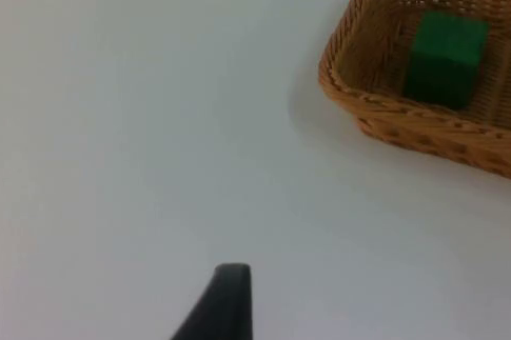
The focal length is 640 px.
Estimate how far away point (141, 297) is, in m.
0.420
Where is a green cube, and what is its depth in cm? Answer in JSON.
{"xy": [448, 46], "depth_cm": 46.9}
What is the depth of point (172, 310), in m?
0.413
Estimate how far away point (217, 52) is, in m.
0.564
